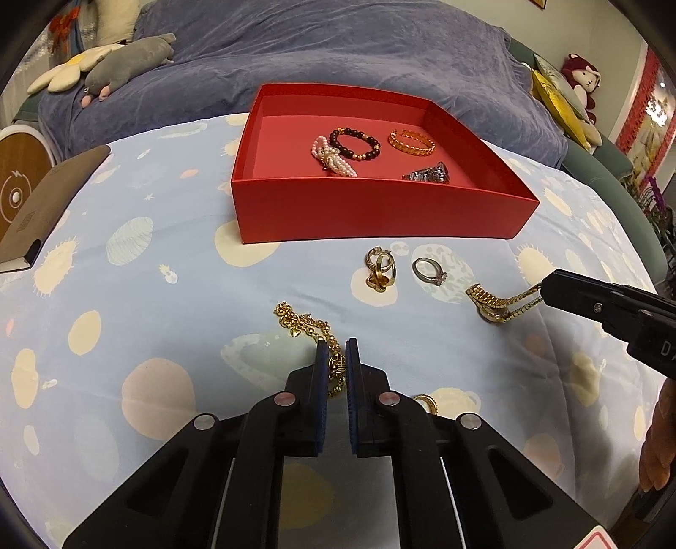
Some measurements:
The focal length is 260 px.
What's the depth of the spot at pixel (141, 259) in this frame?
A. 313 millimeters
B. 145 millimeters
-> B.
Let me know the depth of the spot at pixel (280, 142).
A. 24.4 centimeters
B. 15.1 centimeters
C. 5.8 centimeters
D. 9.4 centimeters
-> A.
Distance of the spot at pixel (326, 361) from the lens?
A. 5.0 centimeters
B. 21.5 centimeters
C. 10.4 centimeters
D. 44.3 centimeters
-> C.
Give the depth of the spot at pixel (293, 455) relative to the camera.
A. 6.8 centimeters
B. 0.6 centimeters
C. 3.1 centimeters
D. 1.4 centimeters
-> A.
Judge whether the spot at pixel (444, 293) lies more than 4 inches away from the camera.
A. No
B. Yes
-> B.
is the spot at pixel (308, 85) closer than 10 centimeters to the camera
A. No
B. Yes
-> A.
